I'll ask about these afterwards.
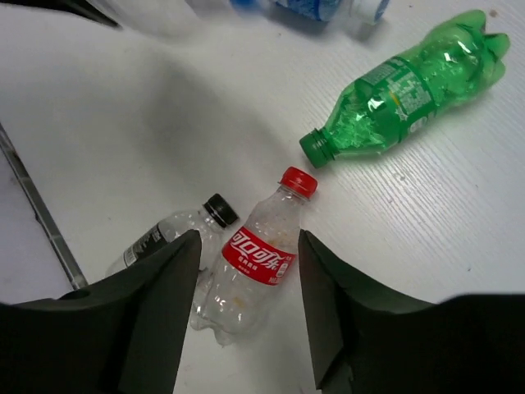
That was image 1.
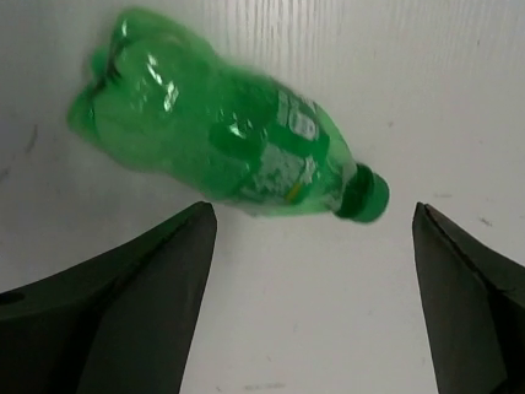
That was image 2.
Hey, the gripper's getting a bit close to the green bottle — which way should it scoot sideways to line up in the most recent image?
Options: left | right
left
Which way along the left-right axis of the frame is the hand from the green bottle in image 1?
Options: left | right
left
